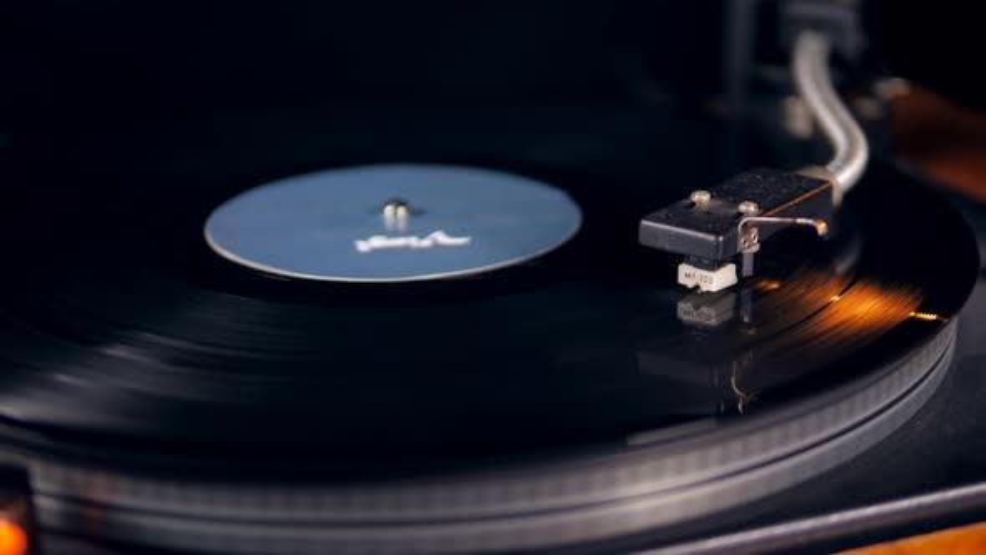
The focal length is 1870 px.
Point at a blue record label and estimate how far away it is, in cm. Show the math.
Location: (393, 224)
Endpoints: (206, 231), (580, 214)
Apparent size = sqrt((580 - 206)**2 + (231 - 214)**2) = 374 px
Physical size ~ 10.0 cm
Distance = focal length * physical size / apparent size = 1870 * 10.0 / 374 = 50.0 cm
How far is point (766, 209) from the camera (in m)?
0.430
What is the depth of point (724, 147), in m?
0.563
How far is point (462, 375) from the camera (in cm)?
40.4
